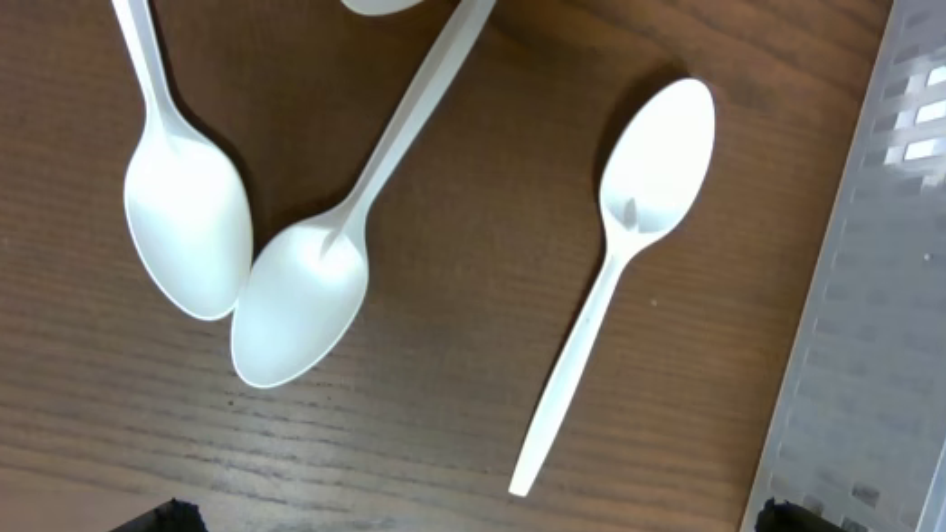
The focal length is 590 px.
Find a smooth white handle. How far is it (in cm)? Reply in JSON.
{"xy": [581, 342], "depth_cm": 23.1}
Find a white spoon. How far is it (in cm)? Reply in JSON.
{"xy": [661, 156], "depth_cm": 21.8}
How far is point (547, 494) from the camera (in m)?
0.24
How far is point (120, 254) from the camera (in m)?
0.20
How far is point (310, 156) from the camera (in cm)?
20.2
